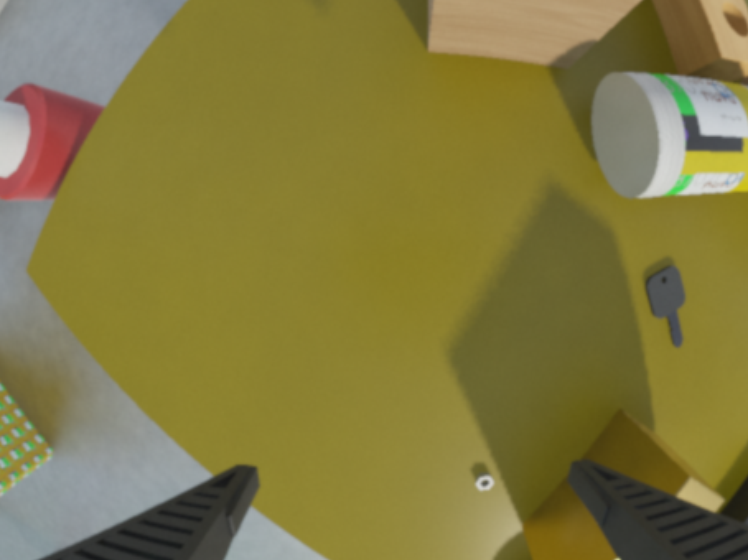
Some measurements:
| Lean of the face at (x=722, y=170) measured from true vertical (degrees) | 47 |
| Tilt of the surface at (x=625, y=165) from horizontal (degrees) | 90 |
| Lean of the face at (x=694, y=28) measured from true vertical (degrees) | 0 |
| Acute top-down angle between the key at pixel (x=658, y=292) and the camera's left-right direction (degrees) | 63 |
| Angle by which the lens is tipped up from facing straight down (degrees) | 8 |
